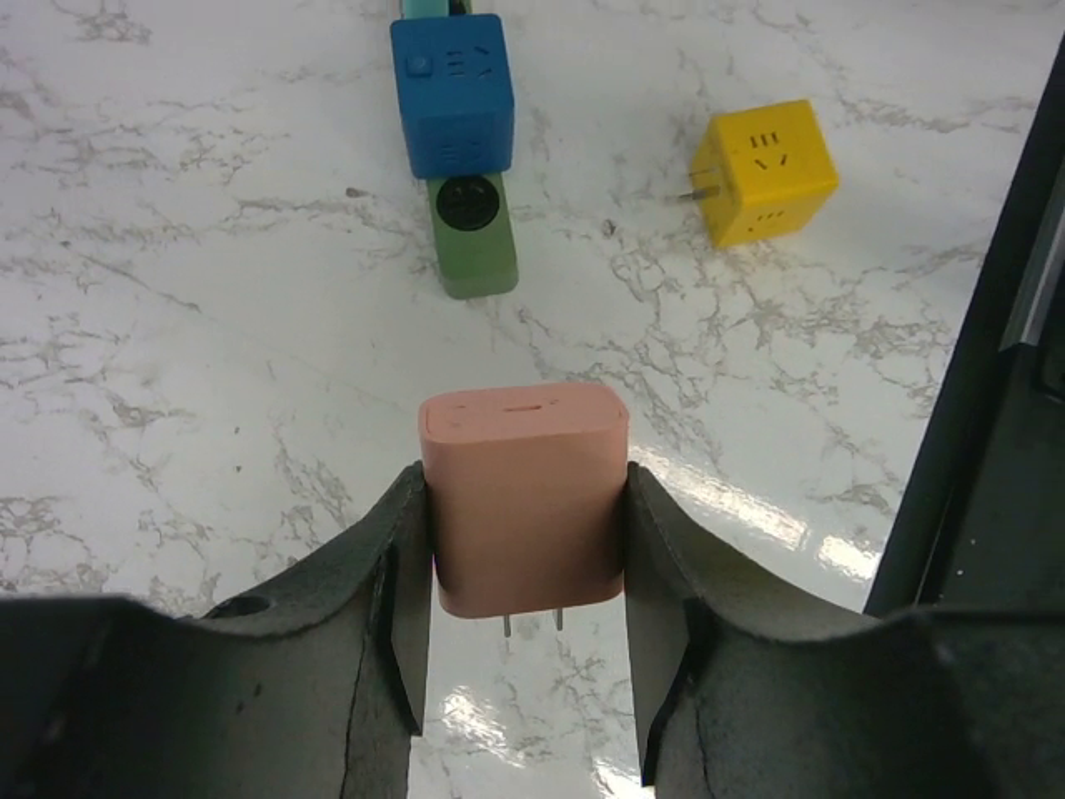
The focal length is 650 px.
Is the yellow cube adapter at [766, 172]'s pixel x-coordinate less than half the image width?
No

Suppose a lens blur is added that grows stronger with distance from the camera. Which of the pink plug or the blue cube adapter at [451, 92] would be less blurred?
The pink plug

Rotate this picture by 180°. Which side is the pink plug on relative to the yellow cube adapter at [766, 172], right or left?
Right

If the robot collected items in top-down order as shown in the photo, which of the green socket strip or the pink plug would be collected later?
The pink plug

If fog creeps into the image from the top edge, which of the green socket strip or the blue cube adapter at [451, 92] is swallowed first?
The blue cube adapter

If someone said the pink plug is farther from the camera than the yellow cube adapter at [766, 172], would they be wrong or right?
Wrong

